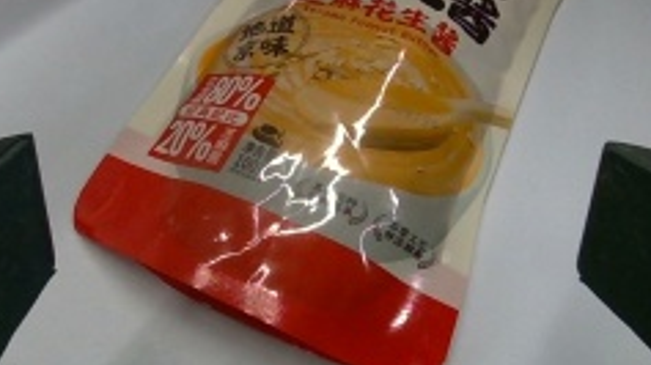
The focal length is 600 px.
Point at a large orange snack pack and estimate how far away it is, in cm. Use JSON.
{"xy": [289, 185], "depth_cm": 13.4}
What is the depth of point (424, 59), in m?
0.153
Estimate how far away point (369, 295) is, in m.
0.128
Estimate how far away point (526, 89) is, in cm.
17.5
